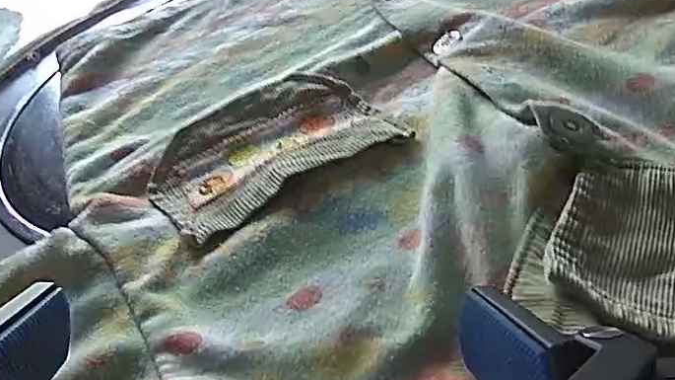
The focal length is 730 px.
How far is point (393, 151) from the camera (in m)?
0.224
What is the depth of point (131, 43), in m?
0.372
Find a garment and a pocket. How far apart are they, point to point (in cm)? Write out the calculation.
Garment: pixel (558, 81), depth ≈ 22.2 cm
Pocket: pixel (236, 157), depth ≈ 25.6 cm
Difference across the image ≈ 10.7 cm
Depth difference = 25.6 - 22.2 = 3.4 cm
Distance = sqrt(difference across the image^2 + depth difference^2) = sqrt(10.7^2 + 3.4^2) = 11.2 cm
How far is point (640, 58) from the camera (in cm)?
22.0
